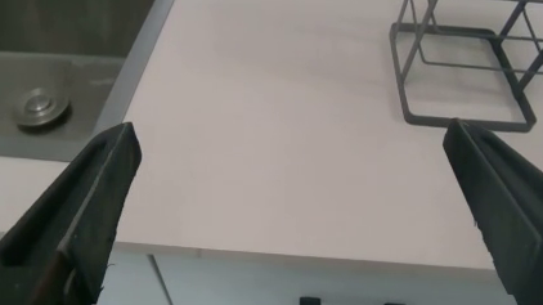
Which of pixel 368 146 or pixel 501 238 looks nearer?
pixel 501 238

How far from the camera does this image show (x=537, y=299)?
0.09 meters

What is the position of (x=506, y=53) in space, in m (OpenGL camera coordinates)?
(0.249, 0.105, -0.451)

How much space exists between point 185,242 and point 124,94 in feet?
0.59

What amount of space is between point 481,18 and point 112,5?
19.42 inches

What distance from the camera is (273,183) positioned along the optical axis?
1.148 ft

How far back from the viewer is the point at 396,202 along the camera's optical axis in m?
0.34

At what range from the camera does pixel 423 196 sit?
34.4 cm

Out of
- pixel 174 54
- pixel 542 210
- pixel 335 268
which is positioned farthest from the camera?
pixel 174 54

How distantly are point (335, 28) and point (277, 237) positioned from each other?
26.9 cm

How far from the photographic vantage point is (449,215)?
333mm

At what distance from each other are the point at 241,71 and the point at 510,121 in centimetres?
26.2

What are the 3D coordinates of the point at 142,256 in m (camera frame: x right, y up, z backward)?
(-0.107, -0.086, -0.343)

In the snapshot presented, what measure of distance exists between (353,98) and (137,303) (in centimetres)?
30.2

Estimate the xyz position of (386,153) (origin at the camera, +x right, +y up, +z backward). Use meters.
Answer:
(0.100, -0.001, -0.370)

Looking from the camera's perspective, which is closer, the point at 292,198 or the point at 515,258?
the point at 515,258

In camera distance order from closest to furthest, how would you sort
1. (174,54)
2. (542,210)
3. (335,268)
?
1. (542,210)
2. (335,268)
3. (174,54)

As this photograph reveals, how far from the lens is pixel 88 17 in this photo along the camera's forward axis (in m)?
0.62

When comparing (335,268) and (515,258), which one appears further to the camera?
(335,268)

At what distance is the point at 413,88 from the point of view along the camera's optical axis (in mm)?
421

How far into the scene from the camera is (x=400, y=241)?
1.045ft

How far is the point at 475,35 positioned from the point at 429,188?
0.21 meters

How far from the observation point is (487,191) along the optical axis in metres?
0.11
